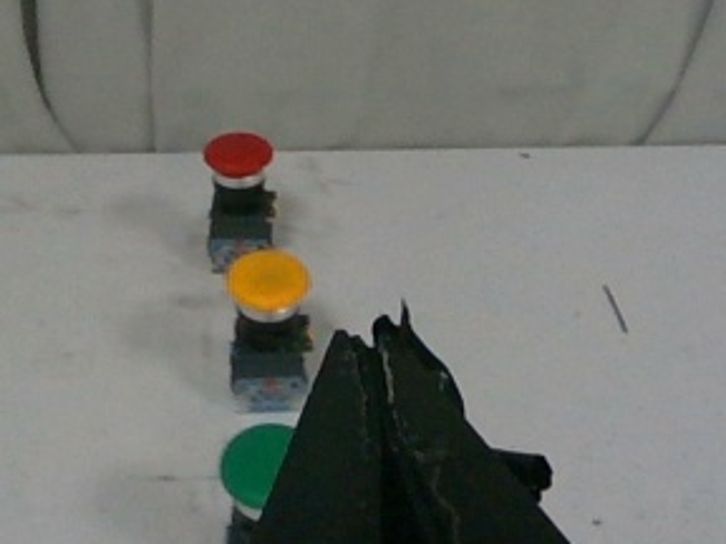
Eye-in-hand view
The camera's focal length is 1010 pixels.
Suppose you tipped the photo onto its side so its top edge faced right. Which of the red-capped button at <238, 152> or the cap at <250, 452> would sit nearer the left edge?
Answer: The cap
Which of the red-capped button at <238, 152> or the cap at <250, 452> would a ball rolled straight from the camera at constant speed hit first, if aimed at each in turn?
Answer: The cap
